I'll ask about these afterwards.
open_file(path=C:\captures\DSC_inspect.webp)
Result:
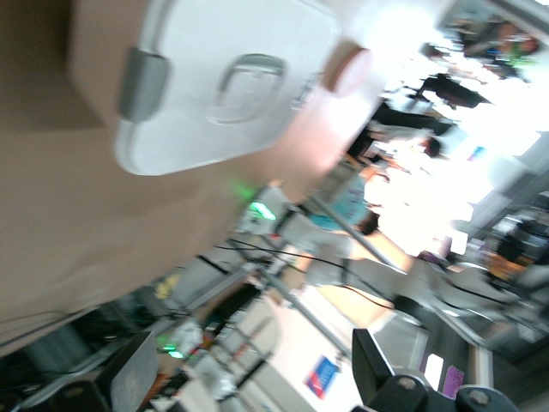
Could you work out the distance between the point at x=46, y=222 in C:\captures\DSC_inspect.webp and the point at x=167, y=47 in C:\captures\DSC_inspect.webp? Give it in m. 0.407
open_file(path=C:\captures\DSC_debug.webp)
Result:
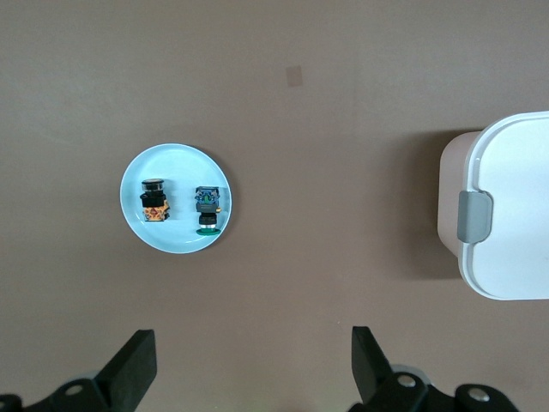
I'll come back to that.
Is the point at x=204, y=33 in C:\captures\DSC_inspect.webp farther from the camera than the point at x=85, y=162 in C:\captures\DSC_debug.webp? no
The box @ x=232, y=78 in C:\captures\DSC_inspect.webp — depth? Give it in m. 0.370
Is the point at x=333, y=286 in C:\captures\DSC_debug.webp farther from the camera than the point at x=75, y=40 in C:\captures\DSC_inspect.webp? yes
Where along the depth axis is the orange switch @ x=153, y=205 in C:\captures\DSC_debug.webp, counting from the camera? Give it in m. 0.537
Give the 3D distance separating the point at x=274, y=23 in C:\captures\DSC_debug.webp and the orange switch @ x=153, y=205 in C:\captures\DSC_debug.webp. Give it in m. 0.340
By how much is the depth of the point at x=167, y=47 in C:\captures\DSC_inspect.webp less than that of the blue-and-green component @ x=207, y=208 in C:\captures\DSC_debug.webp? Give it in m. 0.261
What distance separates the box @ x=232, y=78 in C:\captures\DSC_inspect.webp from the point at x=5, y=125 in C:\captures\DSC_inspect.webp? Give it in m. 0.269
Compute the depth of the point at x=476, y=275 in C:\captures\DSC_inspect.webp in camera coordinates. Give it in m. 0.692
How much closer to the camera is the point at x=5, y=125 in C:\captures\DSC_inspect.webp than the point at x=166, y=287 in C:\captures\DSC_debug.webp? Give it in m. 0.222
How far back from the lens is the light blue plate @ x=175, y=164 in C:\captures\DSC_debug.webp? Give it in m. 0.551
